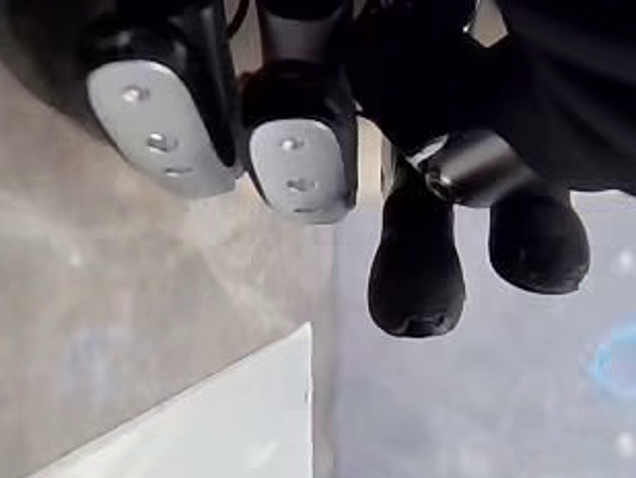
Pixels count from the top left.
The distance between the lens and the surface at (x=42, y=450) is 3 in.
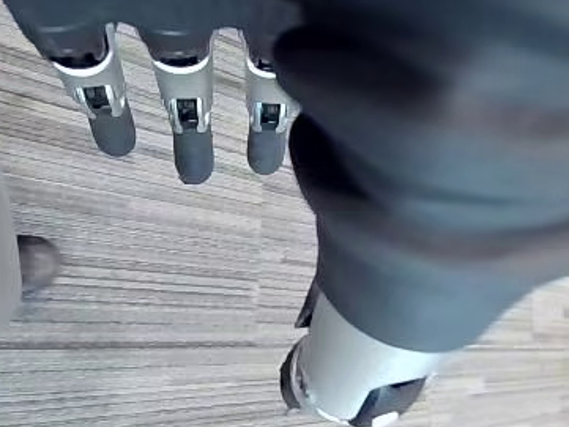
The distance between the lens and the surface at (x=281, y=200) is 32 in.
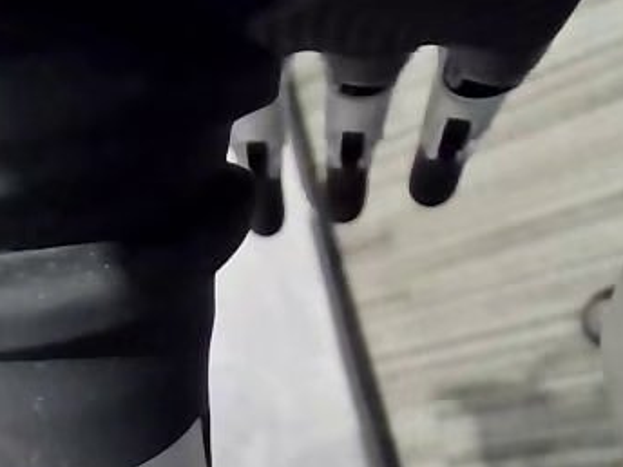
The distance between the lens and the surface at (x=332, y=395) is 22 in.
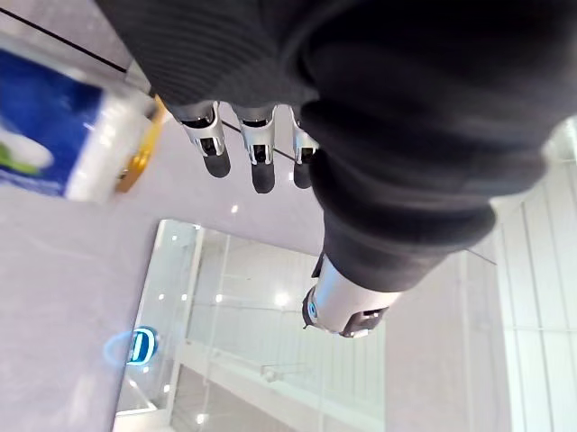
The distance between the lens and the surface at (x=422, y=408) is 30 in.
